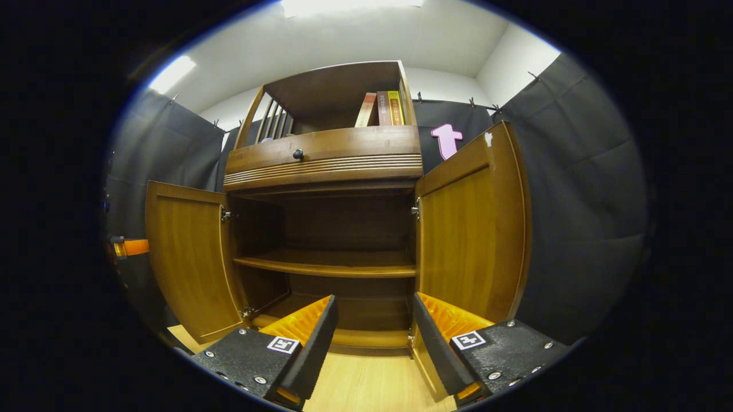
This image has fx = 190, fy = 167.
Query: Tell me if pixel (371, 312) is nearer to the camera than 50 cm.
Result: no
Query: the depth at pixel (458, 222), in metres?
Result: Around 0.22 m.
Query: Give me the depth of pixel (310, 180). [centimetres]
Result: The camera is 41 cm from pixel (310, 180).
